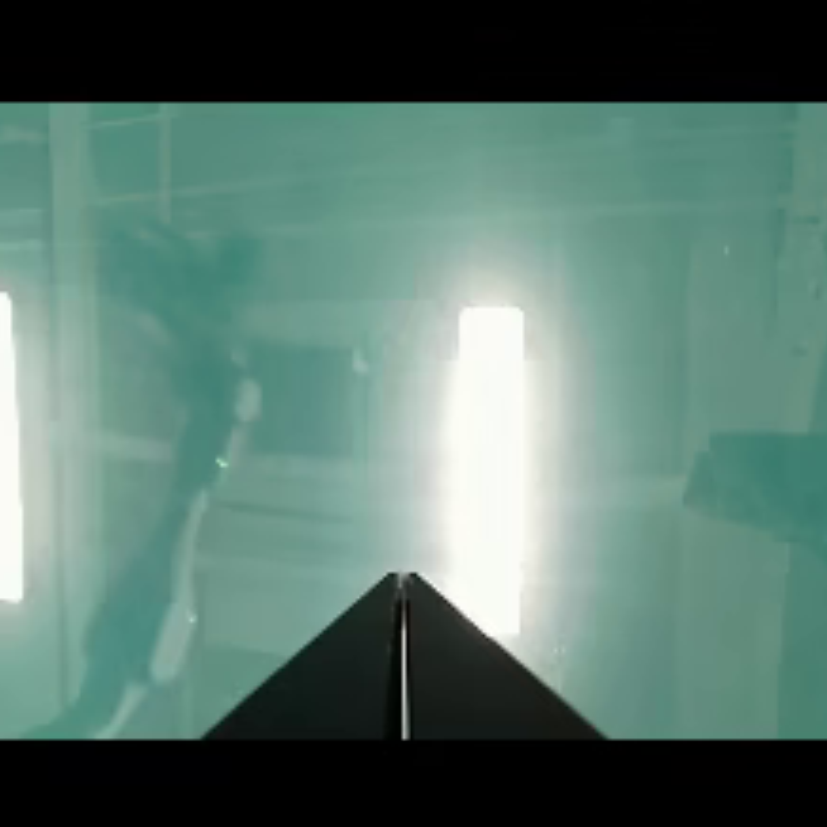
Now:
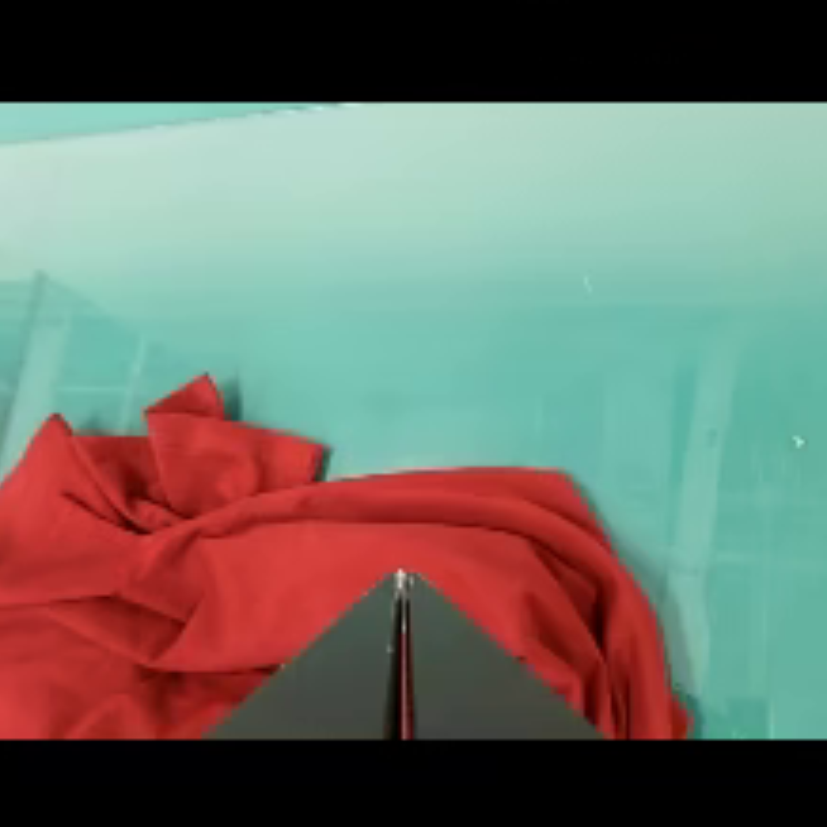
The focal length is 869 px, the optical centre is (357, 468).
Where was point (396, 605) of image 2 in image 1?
on the gripper
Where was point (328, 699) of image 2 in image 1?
on the gripper
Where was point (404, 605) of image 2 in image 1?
on the gripper
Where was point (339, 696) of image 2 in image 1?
on the gripper
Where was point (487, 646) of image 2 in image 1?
on the gripper
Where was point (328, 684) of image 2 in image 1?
on the gripper
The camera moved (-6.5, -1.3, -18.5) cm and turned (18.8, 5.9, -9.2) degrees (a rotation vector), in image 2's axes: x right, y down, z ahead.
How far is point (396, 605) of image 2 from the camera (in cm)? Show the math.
Same point in image 1: it moves with the camera, so can't triangulate
Depth by eye ≈ 15.1 cm
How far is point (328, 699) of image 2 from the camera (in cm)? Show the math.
Same point in image 1: it moves with the camera, so can't triangulate
Depth by eye ≈ 11.3 cm
